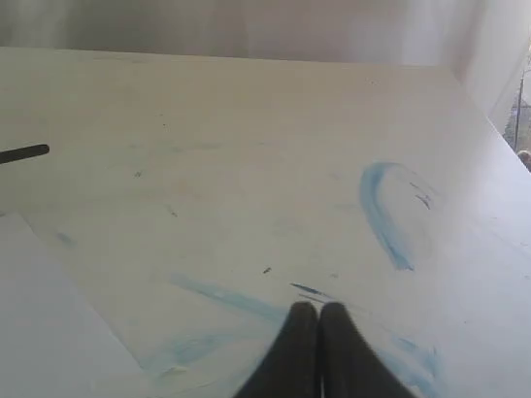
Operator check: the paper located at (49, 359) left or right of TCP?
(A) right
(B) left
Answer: B
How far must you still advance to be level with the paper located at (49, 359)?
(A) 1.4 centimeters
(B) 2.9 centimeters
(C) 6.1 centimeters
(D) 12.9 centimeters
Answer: D
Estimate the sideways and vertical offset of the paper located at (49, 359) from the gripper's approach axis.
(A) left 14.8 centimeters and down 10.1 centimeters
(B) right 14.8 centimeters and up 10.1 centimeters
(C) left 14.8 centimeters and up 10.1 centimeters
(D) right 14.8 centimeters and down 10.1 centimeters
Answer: A
